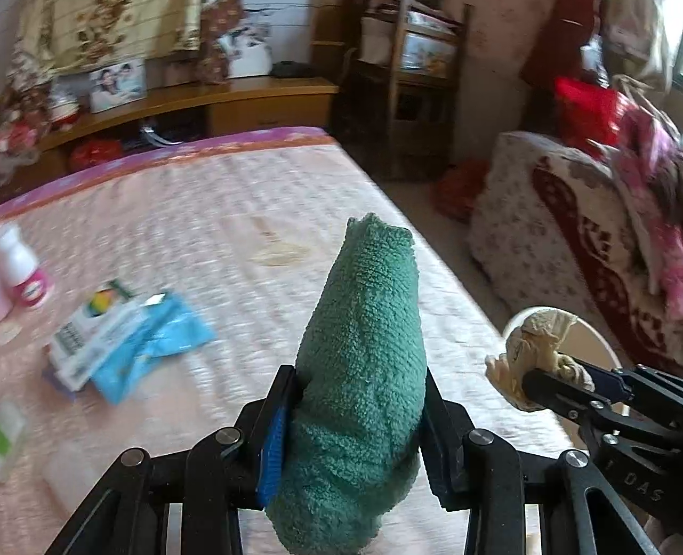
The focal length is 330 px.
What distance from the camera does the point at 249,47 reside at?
1237mm

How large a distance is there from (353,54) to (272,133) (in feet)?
3.603

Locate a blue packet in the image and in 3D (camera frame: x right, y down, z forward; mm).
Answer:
(155, 343), at (-161, 55, 247)

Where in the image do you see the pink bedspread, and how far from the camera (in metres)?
[230,226], 0.410 metres

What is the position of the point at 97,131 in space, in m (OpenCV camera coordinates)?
(-1.044, -0.642, 1.014)

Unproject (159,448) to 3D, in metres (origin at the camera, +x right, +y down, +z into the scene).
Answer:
(-0.147, 0.133, 0.206)

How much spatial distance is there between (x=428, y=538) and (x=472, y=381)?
15.1cm

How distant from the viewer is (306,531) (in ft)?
0.235

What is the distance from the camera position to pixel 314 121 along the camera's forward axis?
4.474 feet

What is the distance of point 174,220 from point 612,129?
1.121 meters

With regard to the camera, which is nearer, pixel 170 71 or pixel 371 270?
pixel 371 270

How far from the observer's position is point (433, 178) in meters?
1.510

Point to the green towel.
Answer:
(363,375)

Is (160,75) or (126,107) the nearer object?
(126,107)

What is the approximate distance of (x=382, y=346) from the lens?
92 millimetres

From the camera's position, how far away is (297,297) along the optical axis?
336mm

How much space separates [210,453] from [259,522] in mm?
175

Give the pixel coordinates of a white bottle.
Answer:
[19, 264]

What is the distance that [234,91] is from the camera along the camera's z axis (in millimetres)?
1133

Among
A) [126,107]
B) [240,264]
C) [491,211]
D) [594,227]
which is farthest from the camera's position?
[126,107]

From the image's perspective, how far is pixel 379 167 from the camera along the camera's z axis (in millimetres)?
1426
